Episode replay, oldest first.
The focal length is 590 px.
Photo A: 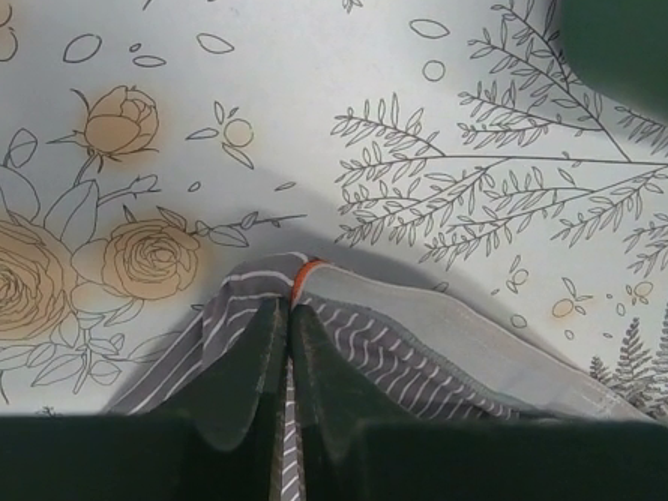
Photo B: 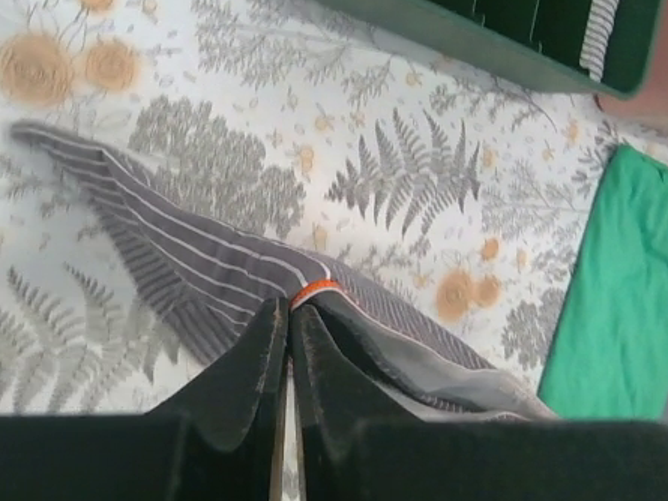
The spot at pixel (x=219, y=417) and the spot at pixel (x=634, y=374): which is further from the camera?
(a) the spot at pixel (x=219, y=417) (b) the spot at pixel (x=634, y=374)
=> b
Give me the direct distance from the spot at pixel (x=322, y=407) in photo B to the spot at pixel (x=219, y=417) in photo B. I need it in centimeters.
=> 1.4 centimeters
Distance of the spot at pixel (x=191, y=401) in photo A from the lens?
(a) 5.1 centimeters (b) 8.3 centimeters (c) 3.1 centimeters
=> b
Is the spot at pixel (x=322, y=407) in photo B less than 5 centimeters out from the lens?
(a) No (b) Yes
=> a
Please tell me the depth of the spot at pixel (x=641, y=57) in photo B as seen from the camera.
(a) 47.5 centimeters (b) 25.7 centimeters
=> a
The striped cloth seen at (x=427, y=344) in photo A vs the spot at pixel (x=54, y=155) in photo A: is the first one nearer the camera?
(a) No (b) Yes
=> a
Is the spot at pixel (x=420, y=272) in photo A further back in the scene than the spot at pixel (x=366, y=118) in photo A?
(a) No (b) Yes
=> b
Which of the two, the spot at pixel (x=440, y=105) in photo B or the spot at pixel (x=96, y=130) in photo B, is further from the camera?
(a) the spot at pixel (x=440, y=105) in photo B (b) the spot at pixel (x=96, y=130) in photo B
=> a
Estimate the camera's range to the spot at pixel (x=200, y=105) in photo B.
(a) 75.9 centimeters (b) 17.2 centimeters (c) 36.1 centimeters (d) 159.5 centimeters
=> c
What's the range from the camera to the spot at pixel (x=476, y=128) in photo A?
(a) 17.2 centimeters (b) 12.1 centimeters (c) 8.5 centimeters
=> a
